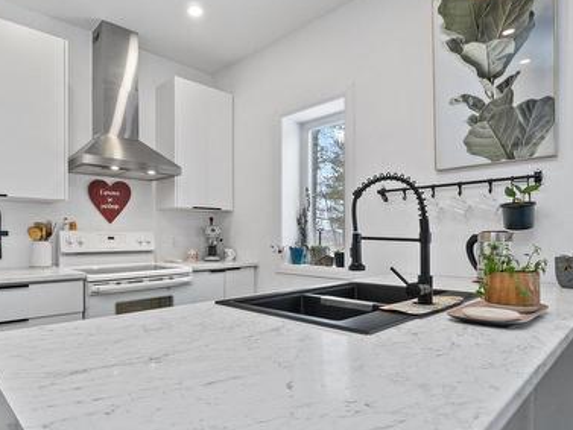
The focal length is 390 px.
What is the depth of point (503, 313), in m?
1.01
